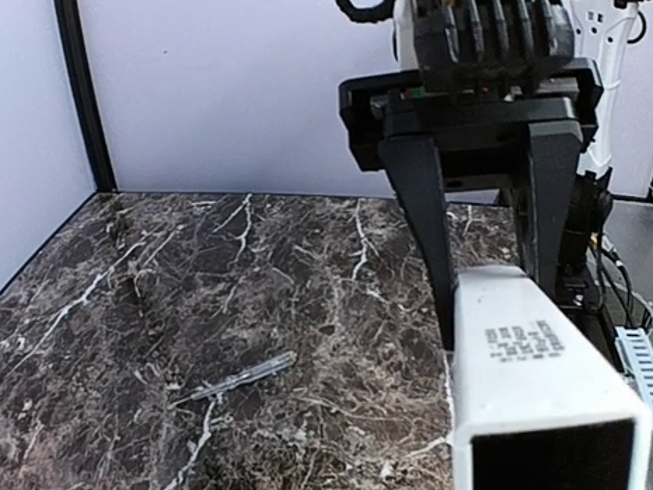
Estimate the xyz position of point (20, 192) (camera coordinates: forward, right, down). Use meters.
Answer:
(0.639, -0.472, -0.088)

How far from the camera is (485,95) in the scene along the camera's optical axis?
156 millimetres

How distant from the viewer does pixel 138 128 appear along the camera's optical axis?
2.660ft

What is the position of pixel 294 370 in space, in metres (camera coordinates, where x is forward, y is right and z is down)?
(0.454, -0.030, 0.121)

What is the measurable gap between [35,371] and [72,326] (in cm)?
7.7

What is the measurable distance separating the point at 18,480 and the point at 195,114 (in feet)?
2.05

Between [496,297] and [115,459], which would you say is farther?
[115,459]

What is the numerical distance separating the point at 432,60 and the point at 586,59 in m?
0.10

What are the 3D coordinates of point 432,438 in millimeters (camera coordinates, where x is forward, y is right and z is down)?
(383, 92, 166)

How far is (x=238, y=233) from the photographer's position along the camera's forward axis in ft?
2.18

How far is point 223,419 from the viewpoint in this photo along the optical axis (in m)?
0.41

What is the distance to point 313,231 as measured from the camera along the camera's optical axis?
66.2 cm

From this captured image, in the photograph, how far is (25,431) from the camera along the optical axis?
38.4cm

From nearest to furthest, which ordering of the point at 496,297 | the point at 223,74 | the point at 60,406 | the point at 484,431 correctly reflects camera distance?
the point at 484,431
the point at 496,297
the point at 60,406
the point at 223,74

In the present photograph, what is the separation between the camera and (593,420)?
0.182ft

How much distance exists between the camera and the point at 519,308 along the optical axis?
0.383ft

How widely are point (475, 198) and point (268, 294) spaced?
0.40 meters

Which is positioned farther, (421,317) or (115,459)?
(421,317)

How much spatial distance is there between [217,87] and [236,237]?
0.27 m

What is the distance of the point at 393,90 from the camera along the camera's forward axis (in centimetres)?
17.3

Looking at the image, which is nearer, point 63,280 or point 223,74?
point 63,280

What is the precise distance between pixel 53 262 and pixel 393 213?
50.2 cm

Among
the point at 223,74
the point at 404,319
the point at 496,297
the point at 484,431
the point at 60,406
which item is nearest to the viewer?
the point at 484,431
